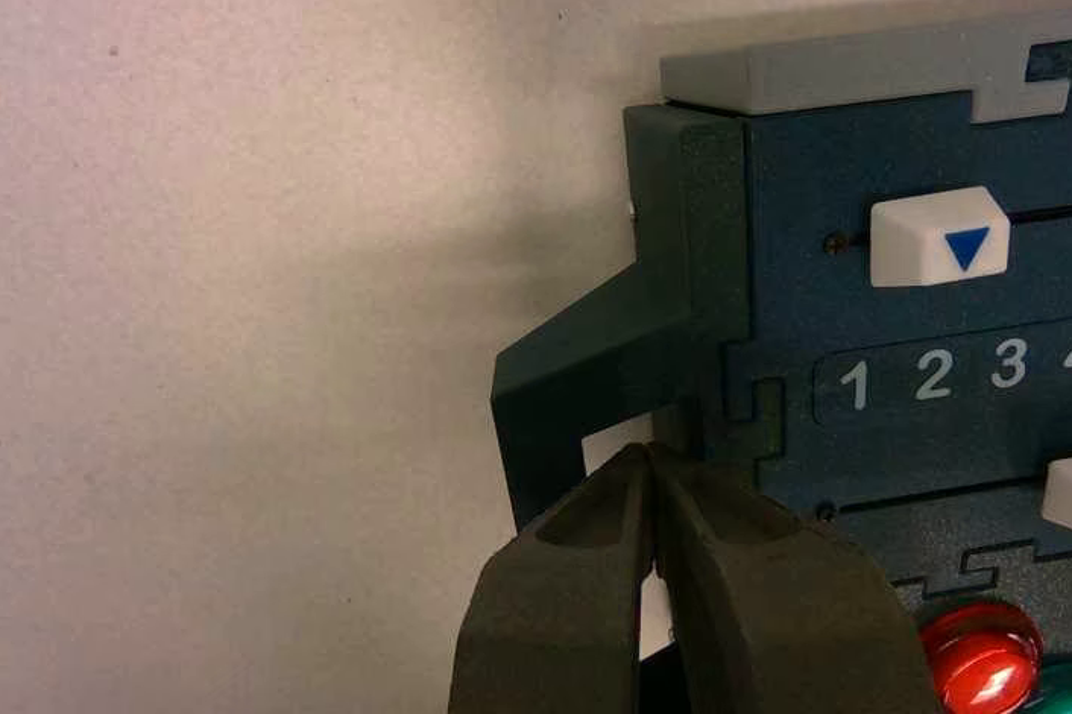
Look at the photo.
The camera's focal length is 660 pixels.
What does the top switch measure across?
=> roughly 1.3 cm
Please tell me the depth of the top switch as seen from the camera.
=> roughly 9.0 cm
